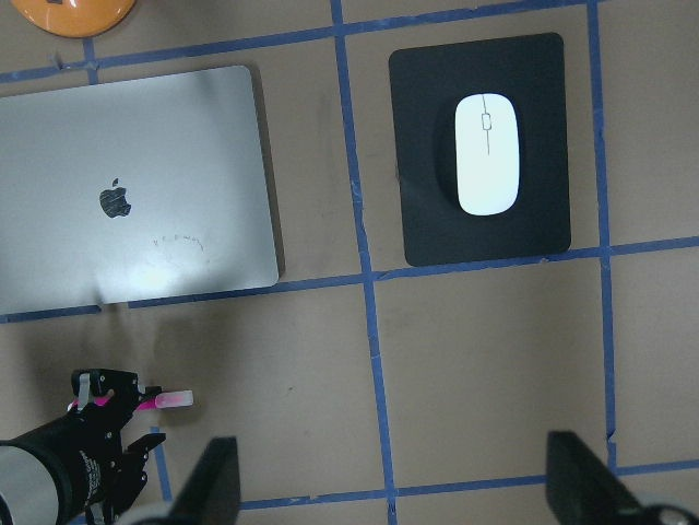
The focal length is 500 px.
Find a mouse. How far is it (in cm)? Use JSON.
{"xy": [486, 133], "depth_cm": 46.8}
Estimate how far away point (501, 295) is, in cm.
51.7
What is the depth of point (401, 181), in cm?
50.1
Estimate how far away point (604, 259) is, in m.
0.509
